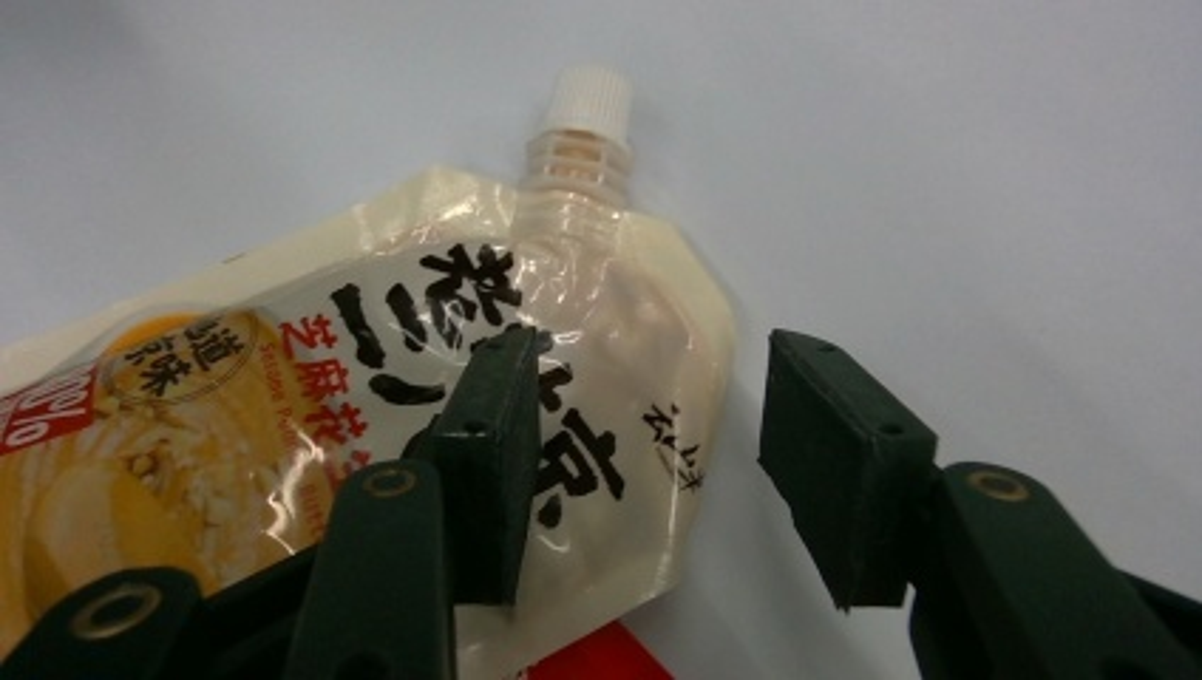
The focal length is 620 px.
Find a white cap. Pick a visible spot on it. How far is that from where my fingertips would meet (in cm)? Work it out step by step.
Where the fingertips would meet: pixel (648, 375), depth ≈ 11.2 cm
White cap: pixel (591, 103), depth ≈ 12.3 cm
Ahead = object depth - fingertip depth = 12.3 - 11.2 = 1.1 cm
Right of the fingertips ≈ -1.1 cm
Down from the fingertips ≈ -5.4 cm
Straight-line distance = sqrt(ahead^2 + right^2 + down^2) = sqrt(1.1^2 + (-1.1)^2 + (-5.4)^2) = 5.6 cm
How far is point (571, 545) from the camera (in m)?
0.097
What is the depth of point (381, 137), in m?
0.138
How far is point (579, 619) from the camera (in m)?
0.092
